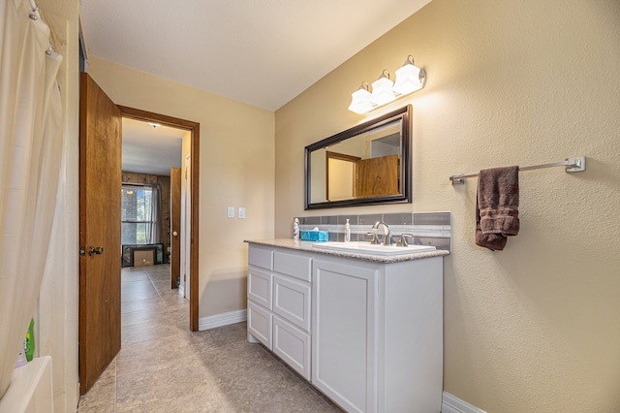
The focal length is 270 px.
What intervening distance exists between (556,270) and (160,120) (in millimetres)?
2903

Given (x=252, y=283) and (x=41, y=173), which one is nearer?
(x=41, y=173)

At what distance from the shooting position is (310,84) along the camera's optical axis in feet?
8.28

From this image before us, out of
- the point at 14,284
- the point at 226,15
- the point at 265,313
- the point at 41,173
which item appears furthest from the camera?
the point at 265,313

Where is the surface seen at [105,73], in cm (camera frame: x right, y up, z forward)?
(-166, 108, 216)

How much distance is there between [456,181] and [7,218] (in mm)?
1823

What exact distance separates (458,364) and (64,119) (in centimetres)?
249

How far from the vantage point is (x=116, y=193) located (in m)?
2.13

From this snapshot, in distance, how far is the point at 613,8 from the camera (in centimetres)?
101

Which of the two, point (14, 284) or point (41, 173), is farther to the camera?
point (41, 173)

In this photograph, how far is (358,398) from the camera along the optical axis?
126 centimetres

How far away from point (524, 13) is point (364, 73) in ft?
3.17

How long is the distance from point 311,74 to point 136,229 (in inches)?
252

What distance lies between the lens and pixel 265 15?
1694 mm

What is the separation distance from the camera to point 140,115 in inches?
91.0

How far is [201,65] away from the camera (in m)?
2.23

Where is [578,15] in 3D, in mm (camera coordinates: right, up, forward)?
(1089, 775, 1083)

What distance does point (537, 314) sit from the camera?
3.81 ft

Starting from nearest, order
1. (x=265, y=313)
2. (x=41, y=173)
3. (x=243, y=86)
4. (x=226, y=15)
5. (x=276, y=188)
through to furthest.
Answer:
(x=41, y=173) < (x=226, y=15) < (x=265, y=313) < (x=243, y=86) < (x=276, y=188)

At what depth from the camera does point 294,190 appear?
9.05ft

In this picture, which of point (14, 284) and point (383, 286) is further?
point (383, 286)

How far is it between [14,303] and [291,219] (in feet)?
6.85

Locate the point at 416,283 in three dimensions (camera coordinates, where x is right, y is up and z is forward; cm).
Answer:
(52, -38, 132)
